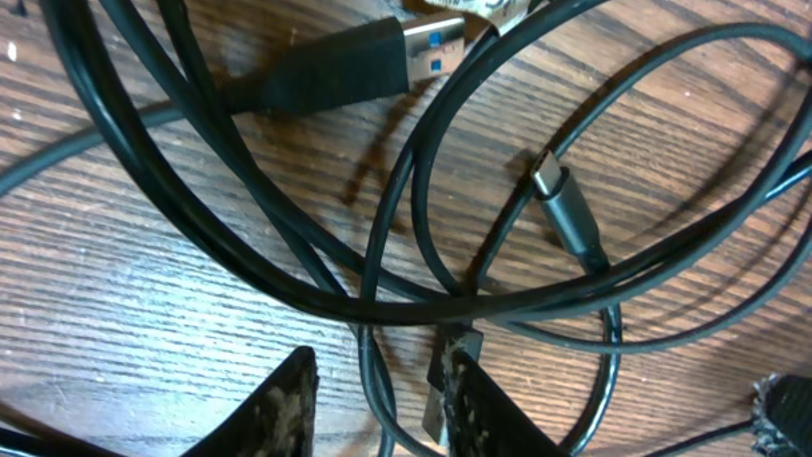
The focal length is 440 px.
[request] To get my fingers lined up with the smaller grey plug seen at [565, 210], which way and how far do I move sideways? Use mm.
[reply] right: 44
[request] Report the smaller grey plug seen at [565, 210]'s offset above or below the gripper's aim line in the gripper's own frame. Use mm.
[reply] up: 28
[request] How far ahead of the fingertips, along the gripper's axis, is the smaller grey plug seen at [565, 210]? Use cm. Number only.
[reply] 2.4
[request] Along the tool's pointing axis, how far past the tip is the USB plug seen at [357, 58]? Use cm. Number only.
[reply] 1.9
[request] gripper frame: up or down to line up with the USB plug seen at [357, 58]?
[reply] up
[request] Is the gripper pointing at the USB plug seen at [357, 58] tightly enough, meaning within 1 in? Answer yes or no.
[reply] No
